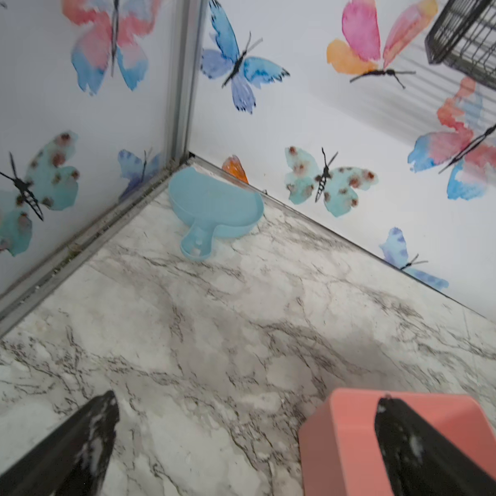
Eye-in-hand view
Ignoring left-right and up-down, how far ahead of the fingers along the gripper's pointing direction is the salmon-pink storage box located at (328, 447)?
Measured along the approach axis, the fingertips are short of the salmon-pink storage box by 6.4 cm.
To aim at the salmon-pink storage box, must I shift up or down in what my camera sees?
In the gripper's camera frame, the direction toward the salmon-pink storage box is down.
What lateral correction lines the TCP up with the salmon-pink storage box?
Taken left-right from the claw, the salmon-pink storage box is located 6.3 cm to the right.
